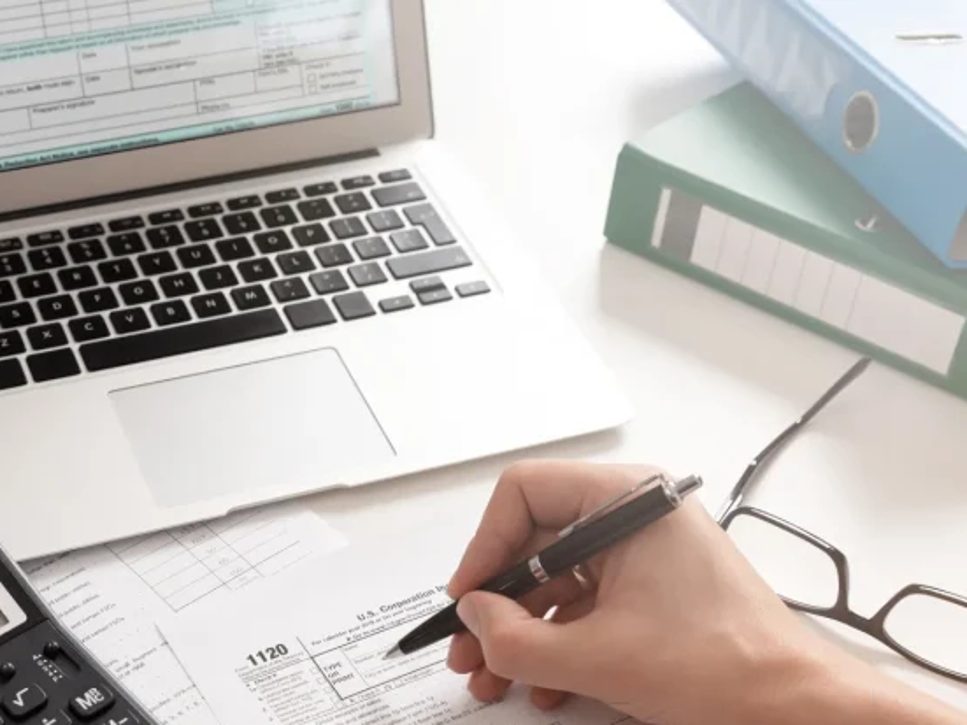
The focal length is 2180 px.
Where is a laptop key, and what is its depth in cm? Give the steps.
Pixel: (183, 339)
Edges: (85, 358), (281, 320)
Apparent size = √((281 − 85)² + (358 − 320)²) = 200 px
Physical size ≈ 8.8 cm
Distance from the camera = focal length × physical size / apparent size = 2180 × 8.8 / 200 = 95.9 cm
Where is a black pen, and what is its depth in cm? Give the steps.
Pixel: (564, 552)
Edges: (385, 655), (694, 476)
Apparent size = √((694 − 385)² + (655 − 476)²) = 357 px
Physical size ≈ 13.0 cm
Distance from the camera = focal length × physical size / apparent size = 2180 × 13.0 / 357 = 79.4 cm
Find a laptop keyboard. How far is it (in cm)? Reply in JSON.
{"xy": [157, 283], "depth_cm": 98.0}
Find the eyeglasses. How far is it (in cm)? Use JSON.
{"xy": [915, 606], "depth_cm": 85.8}
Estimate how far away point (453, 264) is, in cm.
100.0
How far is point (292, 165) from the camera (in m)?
1.048
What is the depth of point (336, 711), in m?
0.807
